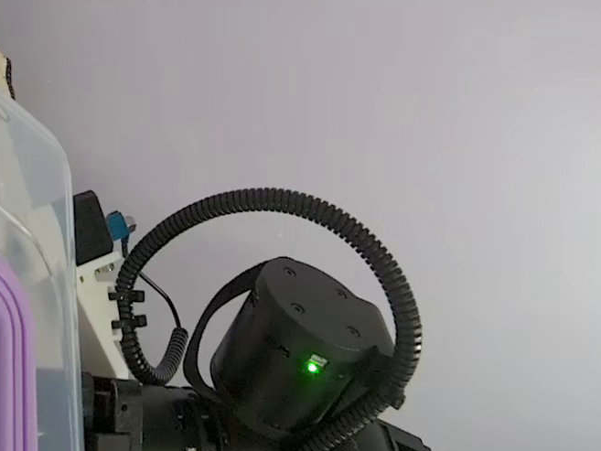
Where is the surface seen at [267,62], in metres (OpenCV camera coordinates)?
(-0.038, -0.157, 0.645)

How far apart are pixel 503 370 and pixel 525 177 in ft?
0.68

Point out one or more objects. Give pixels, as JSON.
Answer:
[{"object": "purple handle", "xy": [5, 418]}]

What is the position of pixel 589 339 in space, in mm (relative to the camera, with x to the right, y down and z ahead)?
(285, 111, 781)

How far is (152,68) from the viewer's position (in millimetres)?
630

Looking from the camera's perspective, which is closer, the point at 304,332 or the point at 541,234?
the point at 304,332

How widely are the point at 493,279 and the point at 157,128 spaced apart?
38.6cm

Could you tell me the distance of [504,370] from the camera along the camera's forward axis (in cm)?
78.3

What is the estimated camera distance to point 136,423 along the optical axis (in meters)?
0.27

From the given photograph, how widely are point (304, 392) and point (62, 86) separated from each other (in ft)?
1.50

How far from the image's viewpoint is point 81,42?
0.61 m

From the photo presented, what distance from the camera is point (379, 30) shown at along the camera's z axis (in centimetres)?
65.2

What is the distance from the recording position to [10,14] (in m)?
0.59

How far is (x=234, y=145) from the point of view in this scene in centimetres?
66.5

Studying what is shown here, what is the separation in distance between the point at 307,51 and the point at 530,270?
319 millimetres

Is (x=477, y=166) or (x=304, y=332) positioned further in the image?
(x=477, y=166)

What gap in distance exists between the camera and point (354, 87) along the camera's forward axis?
66.5cm
